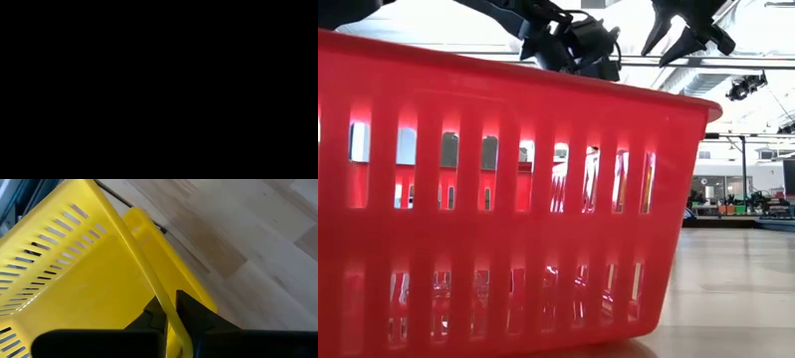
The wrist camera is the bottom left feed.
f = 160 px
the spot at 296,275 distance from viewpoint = 18.4 cm
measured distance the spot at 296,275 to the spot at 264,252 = 4.3 cm
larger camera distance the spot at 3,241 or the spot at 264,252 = the spot at 264,252
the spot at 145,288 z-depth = 17.6 cm
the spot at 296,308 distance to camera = 18.4 cm
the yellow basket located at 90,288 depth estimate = 18.1 cm
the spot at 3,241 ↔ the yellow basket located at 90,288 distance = 8.4 cm
